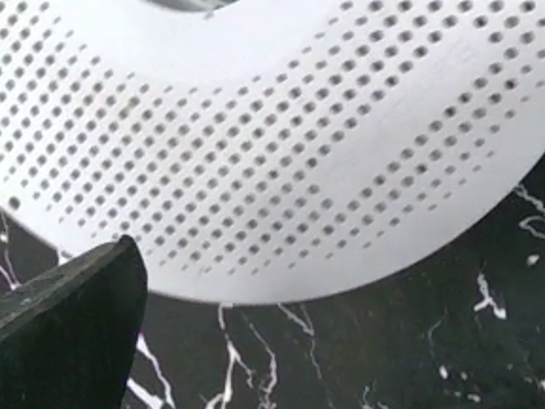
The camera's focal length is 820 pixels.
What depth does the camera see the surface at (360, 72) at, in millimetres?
Around 179 mm.
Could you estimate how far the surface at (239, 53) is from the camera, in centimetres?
Around 18.9 cm.
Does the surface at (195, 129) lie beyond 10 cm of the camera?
Yes.
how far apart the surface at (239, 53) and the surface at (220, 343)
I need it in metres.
Around 0.138 m.
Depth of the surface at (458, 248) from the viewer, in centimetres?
Around 25.2 cm.
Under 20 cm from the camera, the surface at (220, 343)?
No.
